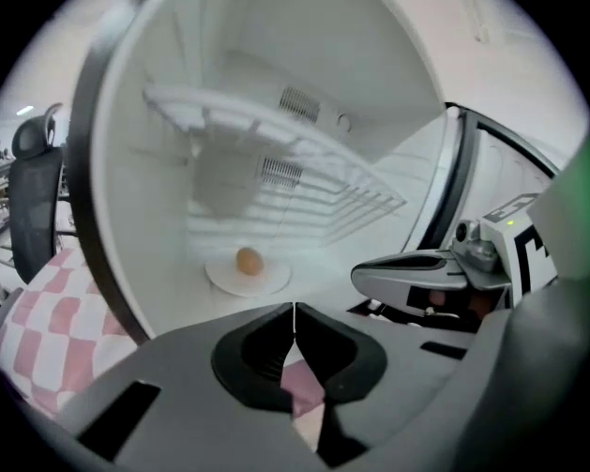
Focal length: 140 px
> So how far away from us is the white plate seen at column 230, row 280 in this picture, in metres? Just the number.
0.215
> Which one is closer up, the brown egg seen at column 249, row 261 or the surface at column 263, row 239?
brown egg seen at column 249, row 261
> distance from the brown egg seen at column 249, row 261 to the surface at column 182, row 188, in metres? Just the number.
0.153
